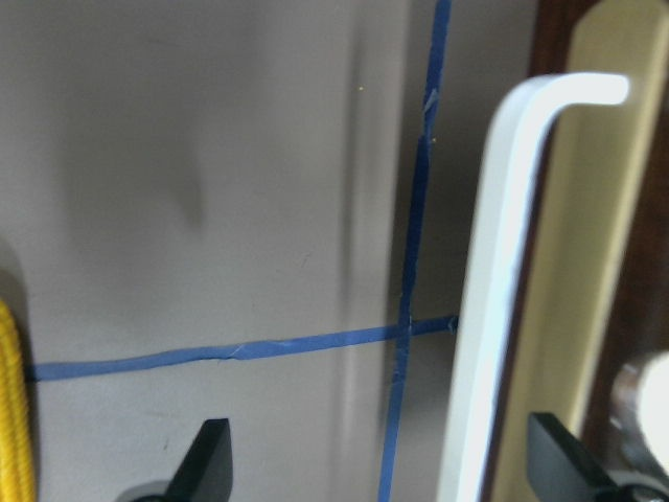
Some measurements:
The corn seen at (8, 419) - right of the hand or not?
nope

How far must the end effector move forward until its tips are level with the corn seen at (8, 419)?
Around 35 mm forward.

